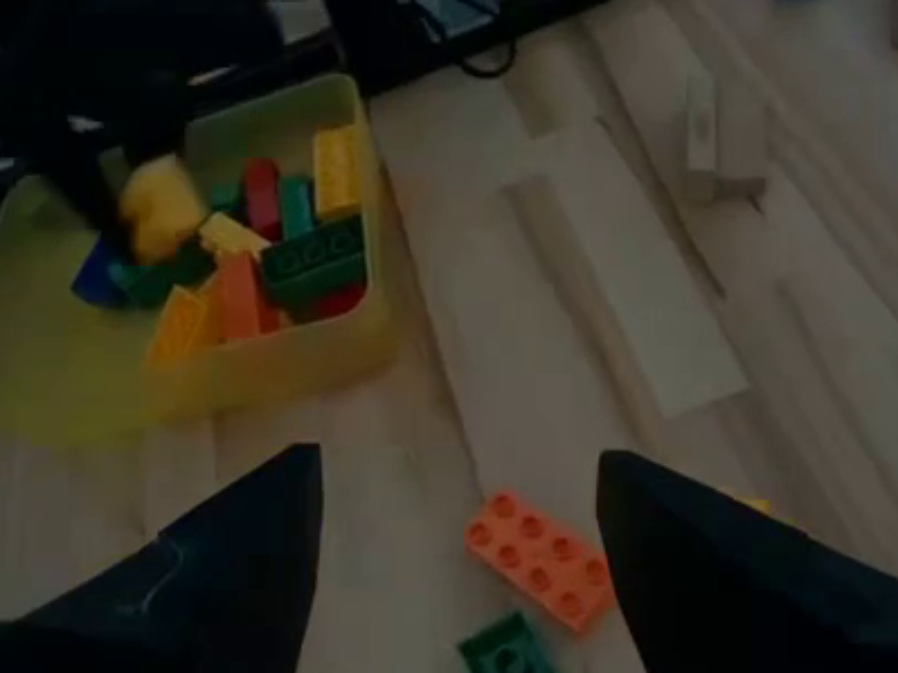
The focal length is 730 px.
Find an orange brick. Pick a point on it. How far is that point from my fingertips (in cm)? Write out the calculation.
Where the fingertips would meet: pixel (470, 475), depth ~ 10.9 cm
Orange brick: pixel (554, 568), depth ~ 30.4 cm
Forward = object depth - fingertip depth = 30.4 - 10.9 = 19.5 cm
Right of the fingertips ~ 5.4 cm
Down from the fingertips ~ 7.2 cm
Straight-line distance = sqrt(forward**2 + right**2 + down**2) = sqrt(19.5**2 + 5.4**2 + 7.2**2) = 21.5 cm
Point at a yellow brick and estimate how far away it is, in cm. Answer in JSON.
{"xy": [334, 142], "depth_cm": 43.9}
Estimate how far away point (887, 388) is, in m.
0.320
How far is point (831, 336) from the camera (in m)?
0.339
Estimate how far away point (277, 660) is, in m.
0.085
